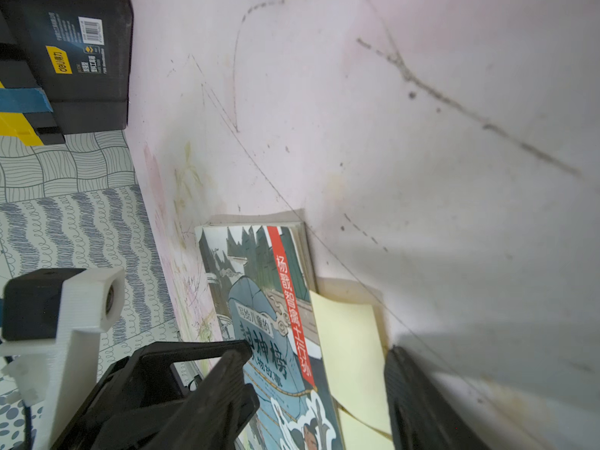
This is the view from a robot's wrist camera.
(1) What's the distance between the gripper's fingertips and the pale yellow sticky note at pixel 354,360? Roughly is fine. Write numbers in words.
Solution: Three centimetres
